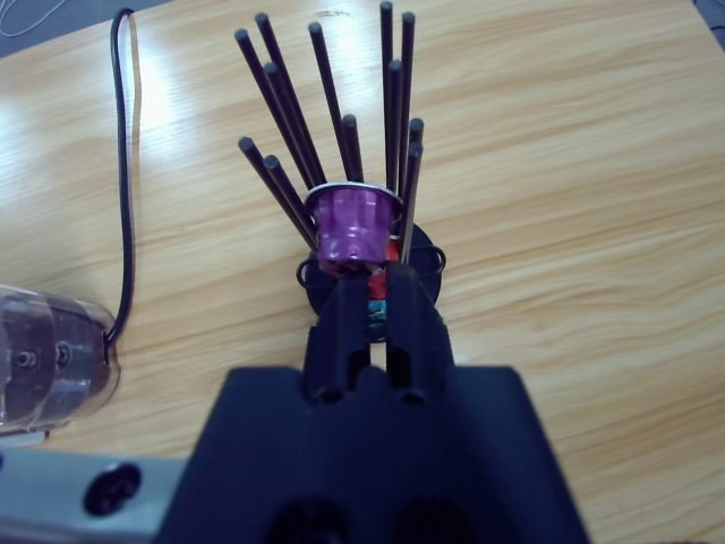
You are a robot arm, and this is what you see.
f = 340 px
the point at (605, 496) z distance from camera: 235 millimetres
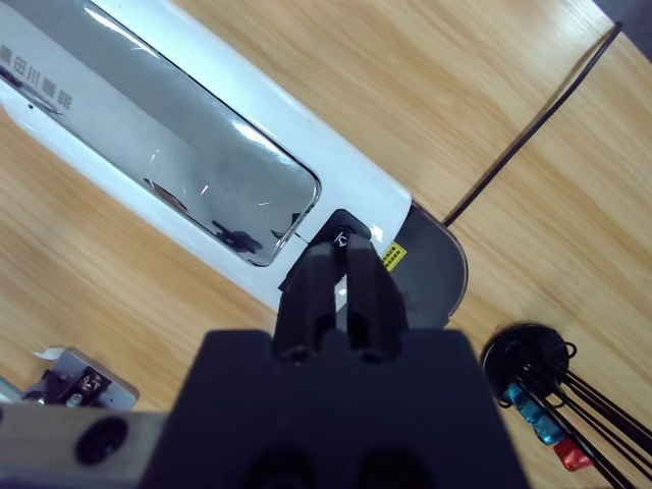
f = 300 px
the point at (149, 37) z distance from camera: 124 millimetres
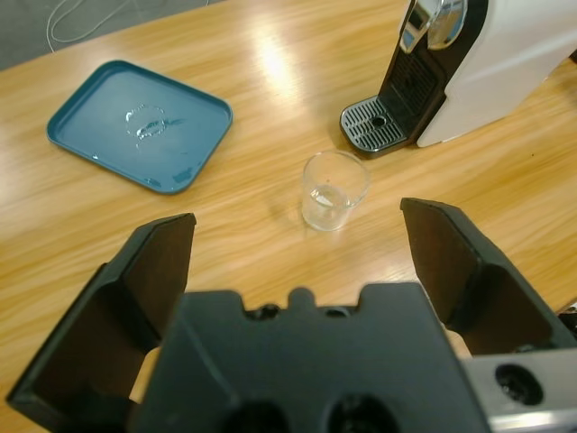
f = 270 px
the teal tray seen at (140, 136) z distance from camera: 386 millimetres
